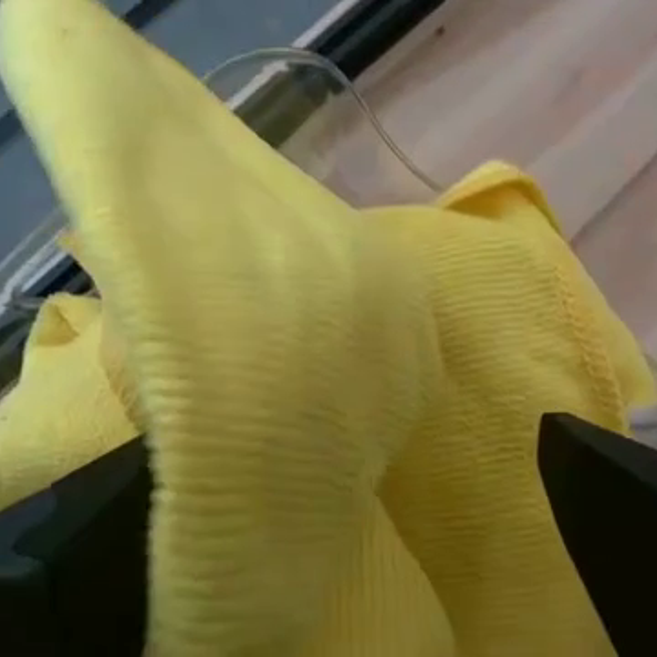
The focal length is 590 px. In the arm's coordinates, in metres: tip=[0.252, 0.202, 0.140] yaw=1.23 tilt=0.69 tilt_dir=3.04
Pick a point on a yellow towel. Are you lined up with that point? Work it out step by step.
Yellow towel: pixel (333, 365)
Where the gripper would land, going straight down: (373, 437)
Offset right in the picture ≈ -0.004 m
Offset up in the picture ≈ 0.009 m
Picture right, in the arm's axes = (cos(yaw), sin(yaw)) = (cos(1.23), sin(1.23)) = (0.334, 0.942)
Picture up, in the arm's axes = (-sin(yaw), cos(yaw)) = (-0.942, 0.334)
Move = offset right · picture right + offset up · picture up = -0.004 · (0.334, 0.942) + 0.009 · (-0.942, 0.334) = (-0.010, -0.001) m
New position = tip + move = (0.252, 0.202) + (-0.010, -0.001) = (0.242, 0.201) m
Length of the move = √((-0.010)² + (-0.001)²) = 0.010 m
Lined up (within 0.02 m)? 0.010 < 0.02, so yes
